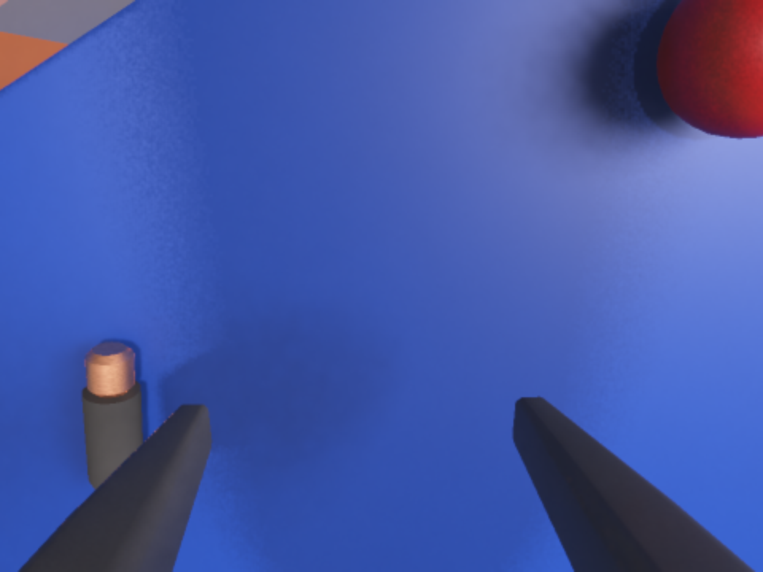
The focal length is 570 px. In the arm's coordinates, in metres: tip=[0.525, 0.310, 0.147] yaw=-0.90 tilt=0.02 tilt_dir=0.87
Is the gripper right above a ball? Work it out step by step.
Ball: at (752, 64)
Going straight down, the gripper lands at: (355, 332)
Offset right in the picture ≈ 0.083 m
Offset up in the picture ≈ 0.076 m
Picture right, in the arm's axes = (cos(yaw), sin(yaw)) = (cos(-0.90), sin(-0.90)) = (0.622, -0.783)
Picture up, in the arm's axes = (-sin(yaw), cos(yaw)) = (0.783, 0.622)
Move = offset right × picture right + offset up × picture up = 0.083 × (0.622, -0.783) + 0.076 × (0.783, 0.622) = (0.111, -0.018) m
Goal = tip + move = (0.525, 0.310) + (0.111, -0.018) = (0.636, 0.292) m
Length of the move = √(0.111² + (-0.018)²) = 0.112 m
Lined up (within 0.02 m)? 0.112 ≥ 0.02, so no
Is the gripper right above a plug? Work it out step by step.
Plug: at (110, 409)
Going straight down, the gripper lands at: (355, 332)
Offset right in the picture ≈ -0.073 m
Offset up in the picture ≈ -0.016 m
Picture right, in the arm's axes = (cos(yaw), sin(yaw)) = (cos(-0.90), sin(-0.90)) = (0.622, -0.783)
Picture up, in the arm's axes = (-sin(yaw), cos(yaw)) = (0.783, 0.622)
Move = offset right × picture right + offset up × picture up = -0.073 × (0.622, -0.783) + (-0.016) × (0.783, 0.622) = (-0.058, 0.047) m
Goal = tip + move = (0.525, 0.310) + (-0.058, 0.047) = (0.467, 0.357) m
Length of the move = √((-0.058)² + 0.047²) = 0.075 m
Lined up (within 0.02 m)? 0.075 ≥ 0.02, so no
